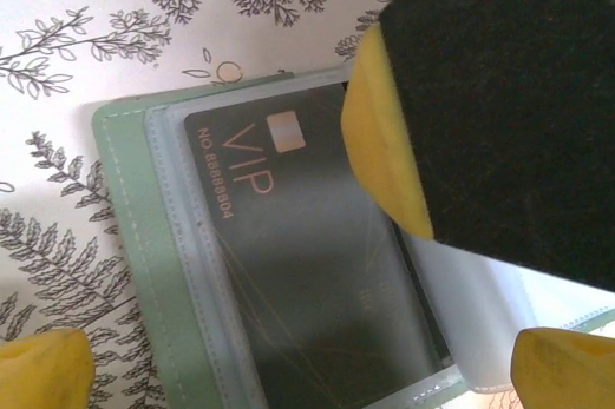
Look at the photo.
What's the minimum gripper opening that fits around the black VIP card in inches? A rough figure will do. Write numbers in words.
two inches
What is the depth value of the black VIP card in inches? A rough figure will do. Write numbers in words.
five inches
Tell me the distance from the viewpoint to the sage-green bi-fold wallet. Report lengths in inches. A rough figure will do. Write numbers in words.
five inches
